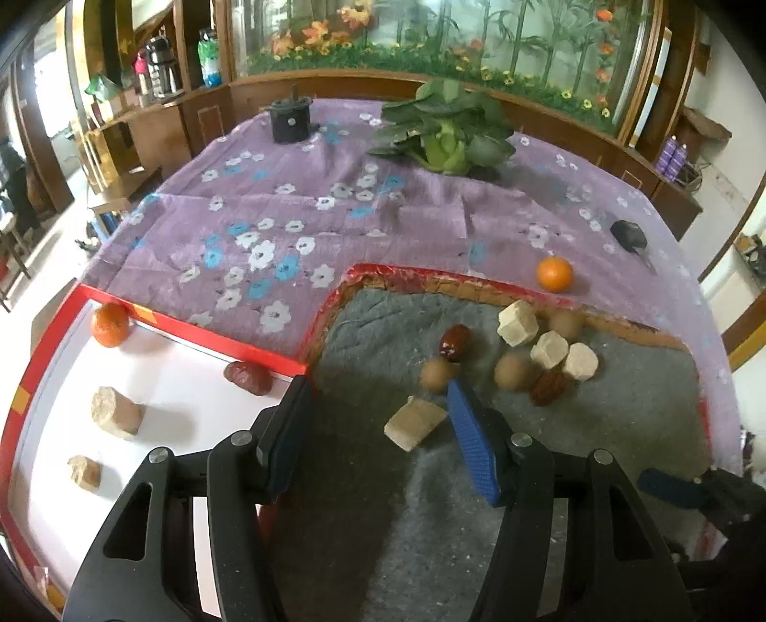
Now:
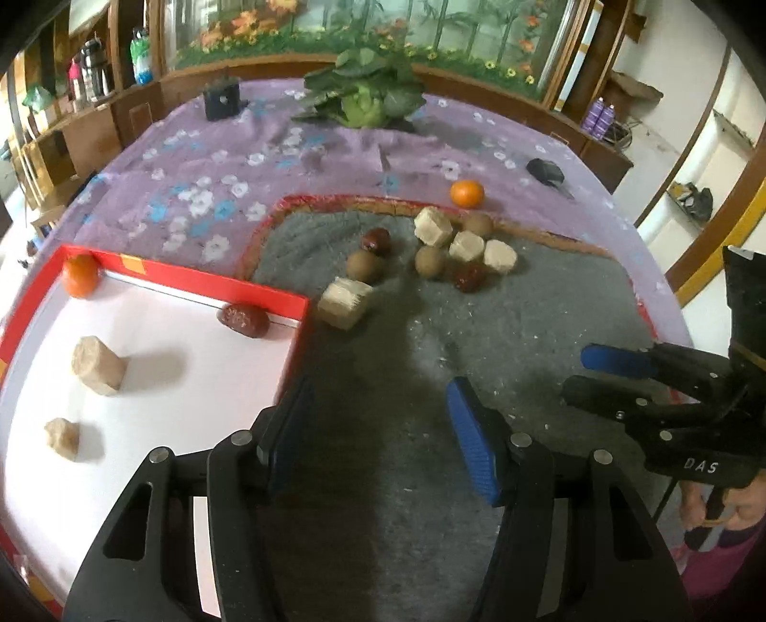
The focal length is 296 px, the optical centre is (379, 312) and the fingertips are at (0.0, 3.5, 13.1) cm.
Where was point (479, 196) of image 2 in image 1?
[568, 280]
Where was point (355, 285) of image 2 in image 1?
[429, 410]
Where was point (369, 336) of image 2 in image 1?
[434, 456]
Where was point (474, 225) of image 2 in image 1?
[561, 323]
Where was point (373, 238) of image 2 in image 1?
[452, 338]
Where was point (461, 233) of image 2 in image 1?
[546, 334]
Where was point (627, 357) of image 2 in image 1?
[681, 485]
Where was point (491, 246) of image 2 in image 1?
[574, 351]
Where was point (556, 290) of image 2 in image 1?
[627, 395]
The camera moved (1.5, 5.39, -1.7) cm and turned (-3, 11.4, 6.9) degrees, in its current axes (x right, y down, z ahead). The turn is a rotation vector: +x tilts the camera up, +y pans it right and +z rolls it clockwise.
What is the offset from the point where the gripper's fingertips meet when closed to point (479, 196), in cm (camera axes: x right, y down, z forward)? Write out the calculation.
Match in image 1: (568, 280)
Lens distortion: too large to triangulate
Depth ≈ 25.0 cm
Right of the camera ≈ 9.3 cm
Down from the camera ≈ -10.8 cm
From the fingertips = (right, down, depth) − fingertips = (9.3, -10.8, 25.0) − (0.0, 3.5, 13.1) = (9.3, -14.3, 11.9) cm
Between the fingers? no
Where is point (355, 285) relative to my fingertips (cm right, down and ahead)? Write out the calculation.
Match in image 1: (429, 410)
Lens distortion: small
With the camera's turn undone = (429, 410) rotated by (3, -11.4, -6.9) degrees = (380, 389)
Disparity in y = 389 − 285 = 104 px
Pixels from centre = 389 − 312 = 77 px
Depth = (focal length × move down − pixels from centre × move ahead) ÷ disparity = (296 × 5.39 − 77 × (-1.7)) ÷ 104 = (1595.44 − (-130.9)) ÷ 104 = 1726.34 ÷ 104 = 16.6 cm
Right of the camera = (x − centre x) × depth ÷ focal length = (355 − 379) × 16.6 ÷ 296 = -1.3 cm
Down from the camera = (y − centre y) × depth ÷ focal length = (285 − 312) × 16.6 ÷ 296 = -1.5 cm
From the fingertips = (right, down, depth) − fingertips = (-1.3, -1.5, 16.6) − (0.0, 3.5, 13.1) = (-1.3, -5.0, 3.5) cm
Between the fingers? no
